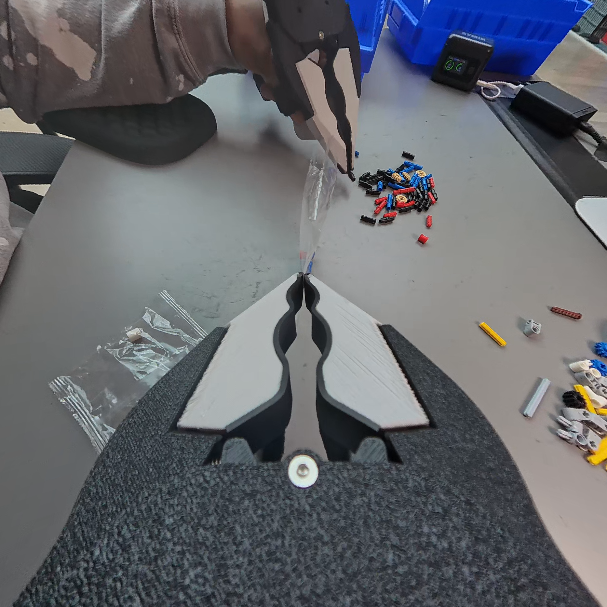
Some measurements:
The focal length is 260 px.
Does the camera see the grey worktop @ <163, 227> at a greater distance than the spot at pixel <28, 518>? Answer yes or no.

yes

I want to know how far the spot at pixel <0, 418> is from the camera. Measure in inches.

6.2 inches

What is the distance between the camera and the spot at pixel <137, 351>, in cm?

18.6 centimeters

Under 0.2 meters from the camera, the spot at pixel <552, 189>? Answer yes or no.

no

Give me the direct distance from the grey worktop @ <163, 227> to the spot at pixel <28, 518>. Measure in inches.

8.2 inches

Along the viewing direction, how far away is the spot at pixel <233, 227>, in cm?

25.0 centimeters

